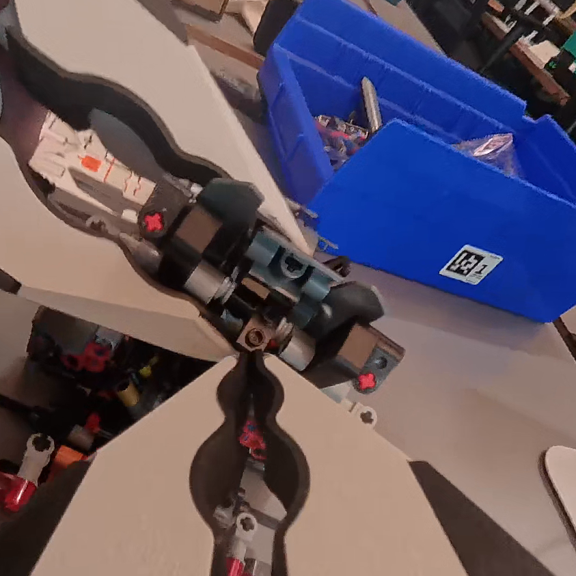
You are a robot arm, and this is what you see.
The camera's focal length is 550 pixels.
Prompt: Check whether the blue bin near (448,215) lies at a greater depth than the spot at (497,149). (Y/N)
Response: N

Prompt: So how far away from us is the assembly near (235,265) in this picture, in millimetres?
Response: about 152 millimetres

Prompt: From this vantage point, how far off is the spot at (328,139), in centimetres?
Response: about 49.3 centimetres

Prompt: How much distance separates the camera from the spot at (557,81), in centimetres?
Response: about 261.2 centimetres

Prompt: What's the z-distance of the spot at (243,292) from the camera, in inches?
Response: about 6.0 inches

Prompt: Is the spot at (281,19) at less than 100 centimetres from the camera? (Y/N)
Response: Y

